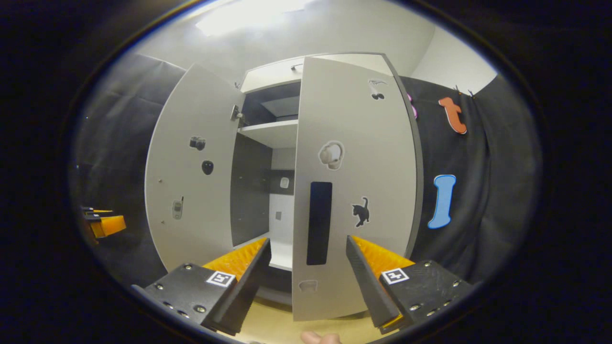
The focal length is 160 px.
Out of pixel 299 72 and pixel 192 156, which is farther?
pixel 299 72

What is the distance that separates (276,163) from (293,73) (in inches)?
16.58

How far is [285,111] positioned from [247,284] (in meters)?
0.627

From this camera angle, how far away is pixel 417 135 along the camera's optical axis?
263 millimetres

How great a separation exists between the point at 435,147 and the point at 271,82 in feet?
2.450

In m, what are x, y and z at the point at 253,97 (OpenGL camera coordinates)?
(-0.178, 0.291, -0.419)

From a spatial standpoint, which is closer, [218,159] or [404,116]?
[404,116]

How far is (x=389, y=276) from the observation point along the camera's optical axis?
62mm

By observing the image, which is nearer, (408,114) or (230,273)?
(230,273)

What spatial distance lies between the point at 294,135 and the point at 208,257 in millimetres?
451

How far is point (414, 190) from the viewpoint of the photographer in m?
0.252

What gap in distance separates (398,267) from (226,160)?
0.394 m

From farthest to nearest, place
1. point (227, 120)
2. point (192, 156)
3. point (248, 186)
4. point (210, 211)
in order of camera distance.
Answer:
point (248, 186) > point (227, 120) > point (210, 211) > point (192, 156)

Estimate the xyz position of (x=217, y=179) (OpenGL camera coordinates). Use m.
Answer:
(-0.210, -0.012, -0.312)

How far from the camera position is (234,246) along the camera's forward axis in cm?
39.3

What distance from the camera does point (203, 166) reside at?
26.8 centimetres

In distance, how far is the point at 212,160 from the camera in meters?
0.291

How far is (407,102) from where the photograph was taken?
0.881 feet

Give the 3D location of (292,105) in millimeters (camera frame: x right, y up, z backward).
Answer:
(-53, 294, -509)

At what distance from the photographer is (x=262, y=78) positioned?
0.375m

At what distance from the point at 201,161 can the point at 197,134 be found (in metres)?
0.064

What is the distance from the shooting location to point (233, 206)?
40.4 centimetres

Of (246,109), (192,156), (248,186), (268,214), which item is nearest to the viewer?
(192,156)
